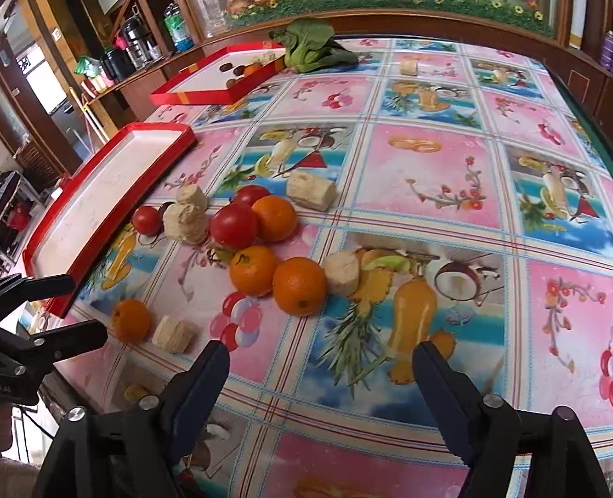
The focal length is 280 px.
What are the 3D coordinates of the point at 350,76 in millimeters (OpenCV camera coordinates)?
(66, -273, 383)

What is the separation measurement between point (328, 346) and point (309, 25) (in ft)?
1.583

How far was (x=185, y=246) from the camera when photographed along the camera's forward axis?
0.807 ft

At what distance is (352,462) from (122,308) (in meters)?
0.196

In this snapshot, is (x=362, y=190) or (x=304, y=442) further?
(x=362, y=190)

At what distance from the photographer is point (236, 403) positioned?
155 mm

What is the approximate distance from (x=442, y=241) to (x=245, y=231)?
141 mm

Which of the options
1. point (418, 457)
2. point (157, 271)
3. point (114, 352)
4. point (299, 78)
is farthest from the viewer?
point (299, 78)

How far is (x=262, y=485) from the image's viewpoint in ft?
0.391

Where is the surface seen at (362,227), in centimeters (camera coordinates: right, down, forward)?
(4.3, -1.7, 21.5)

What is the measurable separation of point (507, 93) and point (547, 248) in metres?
0.303

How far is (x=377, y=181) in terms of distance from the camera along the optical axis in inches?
9.43

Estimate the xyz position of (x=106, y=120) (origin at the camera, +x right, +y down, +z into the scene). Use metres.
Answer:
(-1.544, -1.017, 1.607)

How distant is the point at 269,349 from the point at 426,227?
145 mm

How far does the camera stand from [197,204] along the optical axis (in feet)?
0.832

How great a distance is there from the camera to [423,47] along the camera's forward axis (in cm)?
42.7

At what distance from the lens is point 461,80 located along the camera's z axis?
0.338 m

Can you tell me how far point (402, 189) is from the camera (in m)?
0.229

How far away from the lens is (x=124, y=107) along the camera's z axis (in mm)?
1701

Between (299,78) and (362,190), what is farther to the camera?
(299,78)

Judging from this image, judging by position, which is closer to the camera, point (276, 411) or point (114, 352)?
point (276, 411)

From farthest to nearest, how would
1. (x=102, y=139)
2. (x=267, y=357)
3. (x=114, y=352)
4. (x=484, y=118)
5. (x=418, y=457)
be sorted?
(x=102, y=139)
(x=484, y=118)
(x=114, y=352)
(x=267, y=357)
(x=418, y=457)

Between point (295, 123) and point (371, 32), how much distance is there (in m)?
0.448
